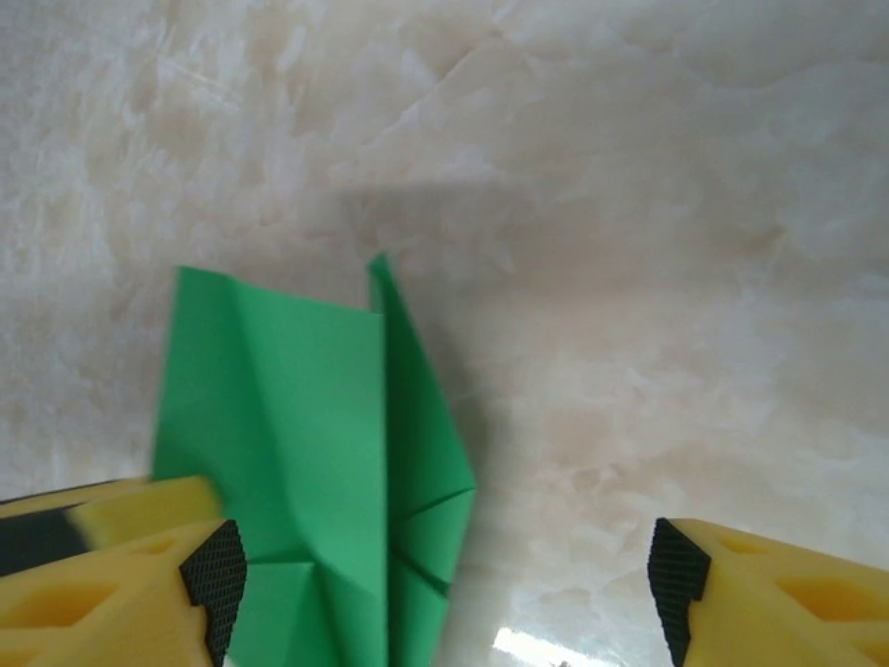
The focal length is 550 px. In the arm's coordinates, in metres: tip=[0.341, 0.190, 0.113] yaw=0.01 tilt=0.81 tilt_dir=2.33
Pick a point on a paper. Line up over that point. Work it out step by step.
Paper: pixel (307, 406)
Spot straight below the gripper: (630, 474)
Error right in the image: about -0.081 m
Error up in the image: about 0.022 m
Image right, in the arm's axes = (cos(yaw), sin(yaw)) = (cos(0.01), sin(0.01)) = (1.000, 0.010)
Image up, in the arm's axes = (-sin(yaw), cos(yaw)) = (-0.010, 1.000)
Move = error right * image right + error up * image up = -0.081 * (1.000, 0.010) + 0.022 * (-0.010, 1.000) = (-0.081, 0.021) m
New position = tip + move = (0.341, 0.190) + (-0.081, 0.021) = (0.260, 0.211) m
Length of the move = sqrt((-0.081)^2 + 0.021^2) = 0.084 m
Lined up already (within 0.02 m)? 0.084 >= 0.02, so no
